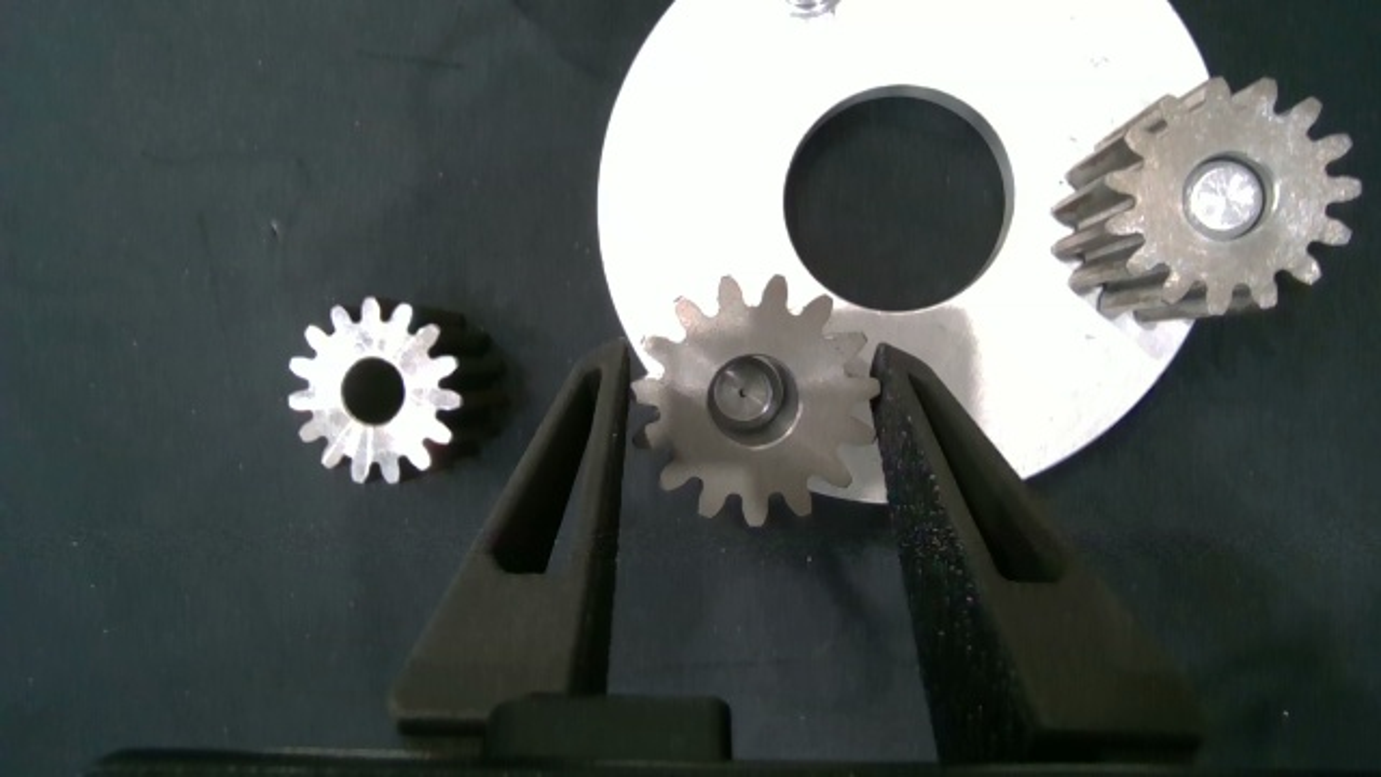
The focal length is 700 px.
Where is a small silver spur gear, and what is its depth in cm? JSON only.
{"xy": [372, 398], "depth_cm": 16.0}
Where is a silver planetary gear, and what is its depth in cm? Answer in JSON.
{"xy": [756, 396], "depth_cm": 12.3}
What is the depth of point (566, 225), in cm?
17.4
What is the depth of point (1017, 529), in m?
0.085
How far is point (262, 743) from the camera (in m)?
0.189
